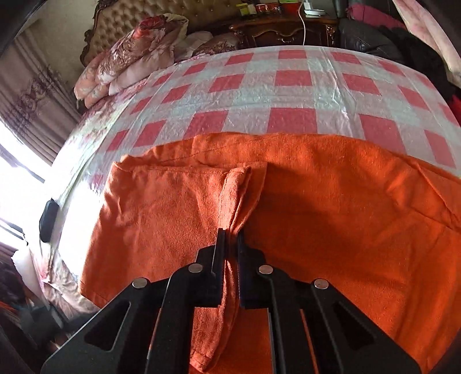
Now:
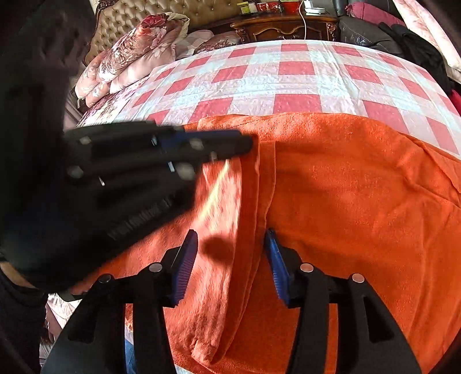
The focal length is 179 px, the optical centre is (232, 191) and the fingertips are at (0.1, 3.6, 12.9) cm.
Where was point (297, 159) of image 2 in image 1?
[288, 182]
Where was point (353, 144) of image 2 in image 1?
[344, 168]
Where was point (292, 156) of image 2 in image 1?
[284, 179]
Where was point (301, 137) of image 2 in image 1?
[293, 160]
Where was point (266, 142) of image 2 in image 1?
[258, 164]
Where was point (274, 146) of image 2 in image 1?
[265, 167]
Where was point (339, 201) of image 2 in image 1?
[328, 225]
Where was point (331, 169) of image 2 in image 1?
[321, 192]
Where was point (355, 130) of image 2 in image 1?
[347, 154]
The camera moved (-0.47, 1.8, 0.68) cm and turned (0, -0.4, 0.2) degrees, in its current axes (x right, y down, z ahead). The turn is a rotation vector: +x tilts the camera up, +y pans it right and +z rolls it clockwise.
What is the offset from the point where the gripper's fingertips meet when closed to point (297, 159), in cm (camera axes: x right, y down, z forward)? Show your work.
Same point in image 1: (288, 182)
Lens distortion: too large to triangulate
Depth by eye ≈ 13.1 cm
Right of the camera ≈ 5.1 cm
Down from the camera ≈ -2.5 cm
From the fingertips = (right, down, depth) − fingertips = (5.1, -2.5, 13.1) − (0.1, 3.6, 12.9) = (5.0, -6.1, 0.2) cm
Between the fingers? no
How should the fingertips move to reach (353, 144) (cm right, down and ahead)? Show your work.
Same point in image 1: (344, 168)
Lens distortion: too large to triangulate
Depth by eye ≈ 11.1 cm
Right of the camera ≈ 9.4 cm
Down from the camera ≈ -3.6 cm
From the fingertips = (right, down, depth) − fingertips = (9.4, -3.6, 11.1) − (0.1, 3.6, 12.9) = (9.3, -7.2, -1.8) cm
Between the fingers? no
